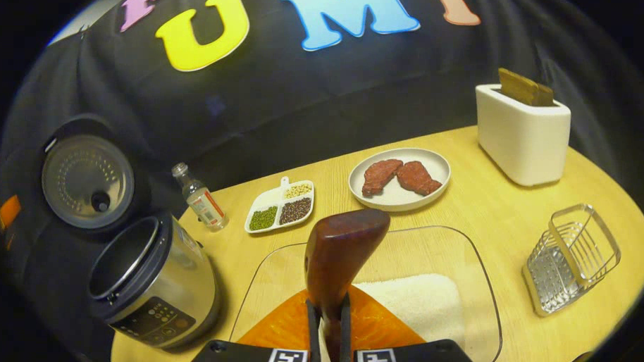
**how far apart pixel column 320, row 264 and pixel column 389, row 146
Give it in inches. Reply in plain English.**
From pixel column 320, row 264 to pixel column 389, row 146 it is 22.5 inches.

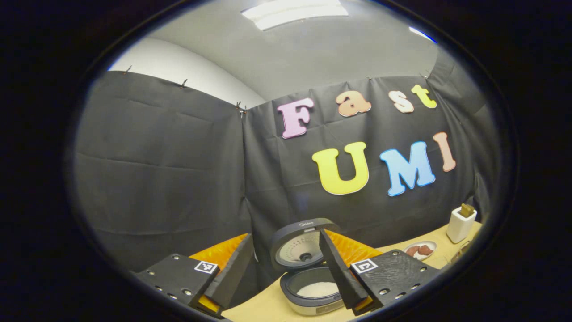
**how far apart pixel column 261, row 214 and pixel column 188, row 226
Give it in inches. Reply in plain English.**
From pixel column 261, row 214 to pixel column 188, row 226 it is 20.2 inches.

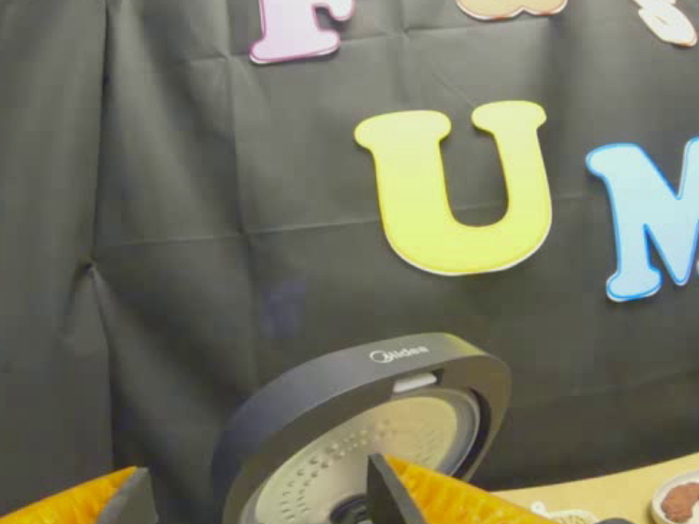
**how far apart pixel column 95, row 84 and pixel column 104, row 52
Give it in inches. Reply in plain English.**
From pixel column 95, row 84 to pixel column 104, row 52 it is 4.6 inches.

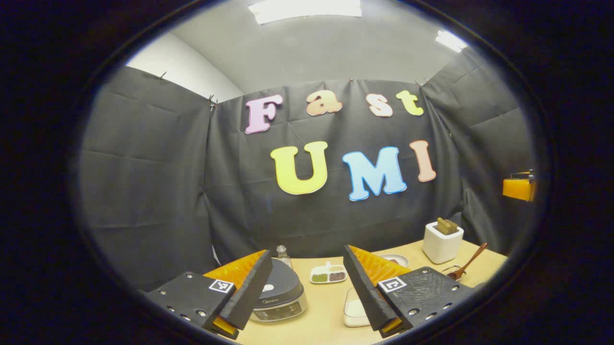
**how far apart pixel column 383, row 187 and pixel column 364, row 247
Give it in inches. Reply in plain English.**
From pixel column 383, row 187 to pixel column 364, row 247 it is 16.6 inches.

